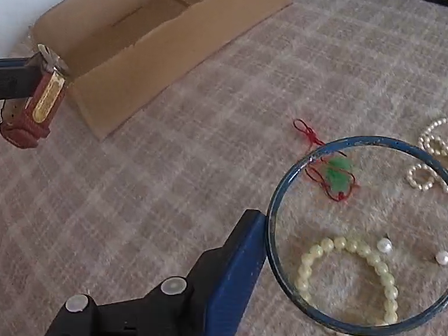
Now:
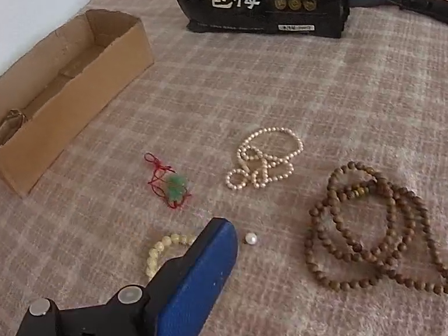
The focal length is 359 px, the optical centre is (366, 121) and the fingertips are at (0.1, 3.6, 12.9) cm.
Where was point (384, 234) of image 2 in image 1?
out of view
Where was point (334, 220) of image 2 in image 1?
out of view
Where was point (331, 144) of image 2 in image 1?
out of view
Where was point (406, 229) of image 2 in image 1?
out of view
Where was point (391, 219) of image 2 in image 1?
out of view
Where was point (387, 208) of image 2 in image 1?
out of view
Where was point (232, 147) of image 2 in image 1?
[411, 134]
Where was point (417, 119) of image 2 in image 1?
out of view
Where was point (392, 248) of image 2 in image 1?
out of view
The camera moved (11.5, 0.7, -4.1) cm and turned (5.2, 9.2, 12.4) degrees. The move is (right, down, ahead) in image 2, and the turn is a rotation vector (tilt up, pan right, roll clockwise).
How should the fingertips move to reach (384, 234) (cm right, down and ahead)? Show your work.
Match in image 1: out of view, so can't triangulate
Depth by eye ≈ 25.0 cm
Right of the camera ≈ 1.3 cm
Down from the camera ≈ 8.2 cm
From the fingertips = (right, down, depth) − fingertips = (1.3, 8.2, 25.0) − (0.1, 3.6, 12.9) = (1.2, 4.6, 12.1) cm
Between the fingers? no
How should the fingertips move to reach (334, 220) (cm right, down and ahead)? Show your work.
Match in image 1: out of view, so can't triangulate
Depth by eye ≈ 24.6 cm
Right of the camera ≈ -2.2 cm
Down from the camera ≈ 7.0 cm
From the fingertips = (right, down, depth) − fingertips = (-2.2, 7.0, 24.6) − (0.1, 3.6, 12.9) = (-2.3, 3.4, 11.7) cm
Between the fingers? no
